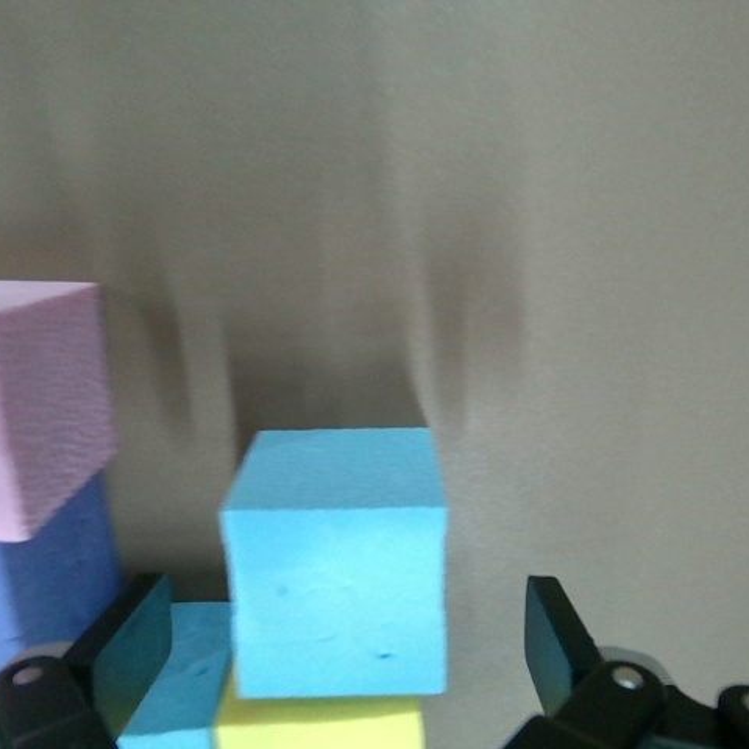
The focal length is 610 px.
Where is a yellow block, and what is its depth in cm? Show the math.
Position in the image: (365, 721)
Opposite edges: (219, 712), (420, 712)
Size in the image = 420 - 219 = 201 px
Real size ≈ 5.7 cm
Depth = focal length * real size / size in the image = 610 * 5.7 / 201 = 17.3 cm
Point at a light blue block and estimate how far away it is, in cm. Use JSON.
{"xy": [178, 710], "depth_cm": 17.7}
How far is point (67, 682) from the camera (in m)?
0.103
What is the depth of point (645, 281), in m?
0.201
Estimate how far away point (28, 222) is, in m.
0.190
